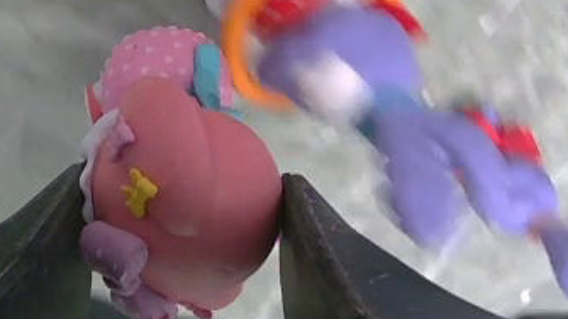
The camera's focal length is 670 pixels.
- longest extent of the pink hooded figurine located at 180,182: 6 centimeters
- the pink hooded figurine located at 180,182 breadth: 4 centimeters
